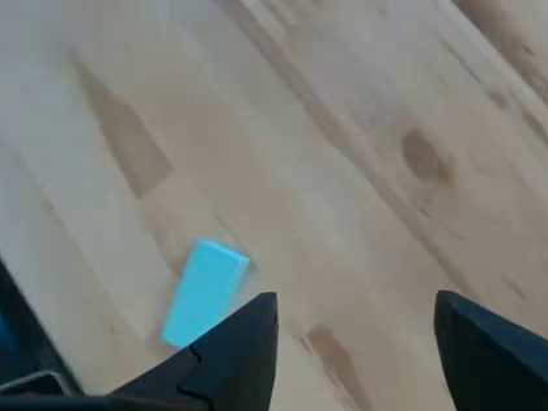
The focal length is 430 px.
Say whether the bar located at 204,291 is less than 61 millimetres from the pincer tips. (Y/N)
N.
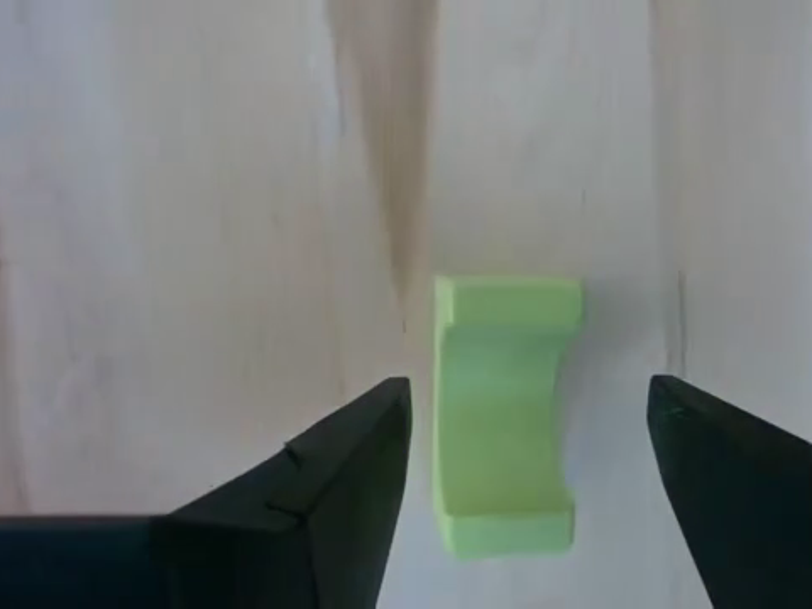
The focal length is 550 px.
Say whether the light green notched block located at 504,411 is less than 50 millimetres from the pincer tips. (Y/N)
Y.
